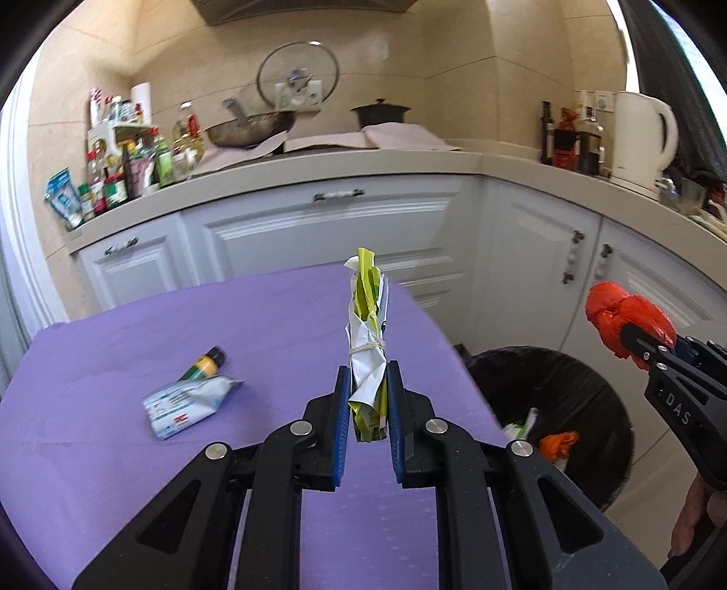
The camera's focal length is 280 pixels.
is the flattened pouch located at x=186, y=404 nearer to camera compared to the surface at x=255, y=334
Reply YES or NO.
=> YES
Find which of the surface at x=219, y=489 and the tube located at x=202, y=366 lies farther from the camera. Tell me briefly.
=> That's the tube located at x=202, y=366.
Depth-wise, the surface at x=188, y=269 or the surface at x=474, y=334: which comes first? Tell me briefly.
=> The surface at x=188, y=269 is nearer.
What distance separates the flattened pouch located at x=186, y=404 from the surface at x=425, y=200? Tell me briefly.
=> Somewhere around 69.1 cm.
